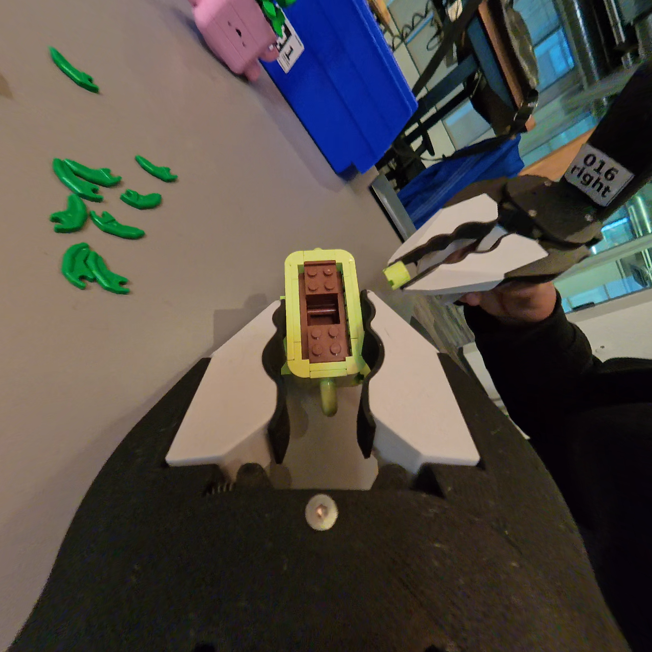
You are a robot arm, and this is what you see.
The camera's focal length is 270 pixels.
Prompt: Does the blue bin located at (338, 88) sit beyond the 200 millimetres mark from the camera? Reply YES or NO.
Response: YES

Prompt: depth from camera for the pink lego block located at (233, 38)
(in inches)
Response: 8.6 inches

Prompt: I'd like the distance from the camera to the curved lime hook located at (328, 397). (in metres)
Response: 0.126 metres

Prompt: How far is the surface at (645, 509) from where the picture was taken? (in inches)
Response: 6.7 inches

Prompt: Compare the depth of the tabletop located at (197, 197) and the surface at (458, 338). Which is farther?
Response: the surface at (458, 338)

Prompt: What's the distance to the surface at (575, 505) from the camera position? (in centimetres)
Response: 20.0 centimetres

